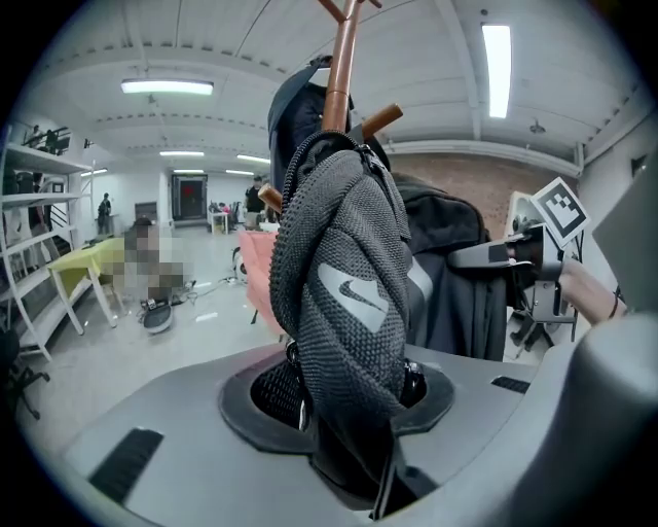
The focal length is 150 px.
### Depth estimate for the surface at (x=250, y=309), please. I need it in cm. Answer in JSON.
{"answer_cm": 159.3}

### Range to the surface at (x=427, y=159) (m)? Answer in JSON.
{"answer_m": 2.444}

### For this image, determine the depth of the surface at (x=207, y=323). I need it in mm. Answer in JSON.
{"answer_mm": 1235}

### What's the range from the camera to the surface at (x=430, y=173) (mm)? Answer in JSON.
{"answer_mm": 2482}

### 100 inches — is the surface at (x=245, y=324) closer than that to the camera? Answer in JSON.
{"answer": true}

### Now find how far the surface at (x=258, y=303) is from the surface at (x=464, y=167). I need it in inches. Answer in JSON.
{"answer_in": 144.7}

